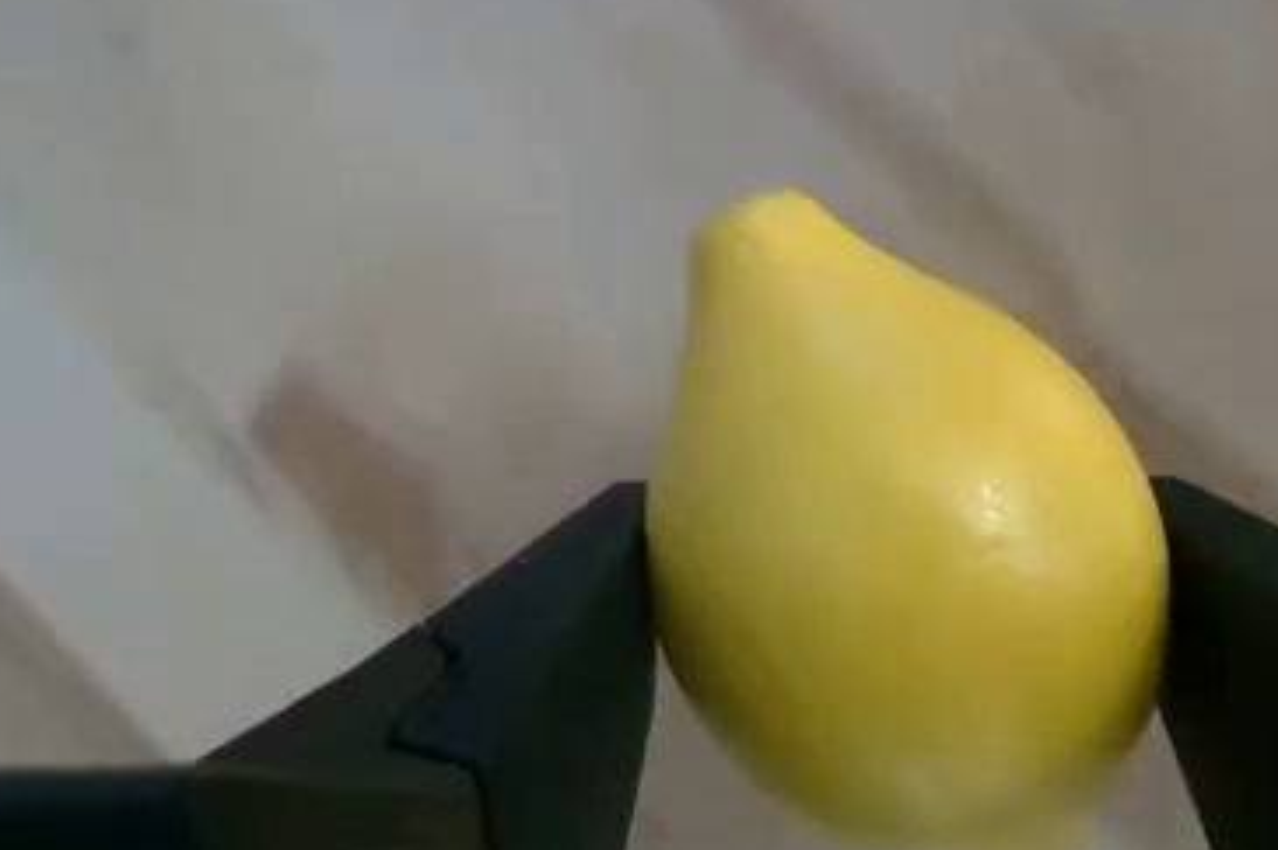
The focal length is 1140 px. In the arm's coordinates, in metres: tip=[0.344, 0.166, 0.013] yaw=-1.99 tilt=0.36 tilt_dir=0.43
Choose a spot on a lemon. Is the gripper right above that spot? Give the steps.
Lemon: pixel (898, 571)
Spot straight below the gripper: (917, 520)
Gap right in the picture ≈ 0.003 m
Gap up in the picture ≈ 0.003 m
Picture right, in the arm's axes = (cos(yaw), sin(yaw)) = (cos(-1.99), sin(-1.99)) = (-0.407, -0.913)
Picture up, in the arm's axes = (-sin(yaw), cos(yaw)) = (0.913, -0.407)
Move = gap right × picture right + gap up × picture up = 0.003 × (-0.407, -0.913) + 0.003 × (0.913, -0.407) = (0.002, -0.004) m
Target = tip + move = (0.344, 0.166) + (0.002, -0.004) = (0.346, 0.162) m
Distance to move = √(0.002² + (-0.004)²) = 0.004 m
Lined up (within 0.02 m)? 0.004 < 0.02, so yes
